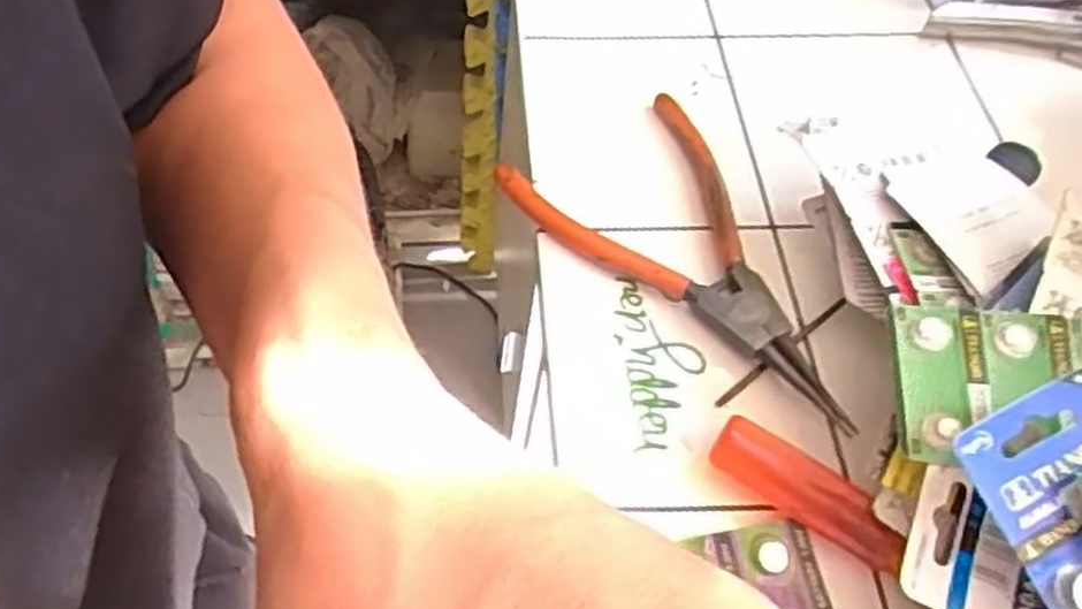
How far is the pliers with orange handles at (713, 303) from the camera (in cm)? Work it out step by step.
Endpoints: (496, 184), (849, 418)
Real size ≈ 17.8 cm
Size in pixels = √((849 − 496)² + (418 − 184)²) = 424 px
Focal length ≈ 880 px
Depth = focal length × real size / size in pixels = 880 × 17.8 / 424 = 36.9 cm
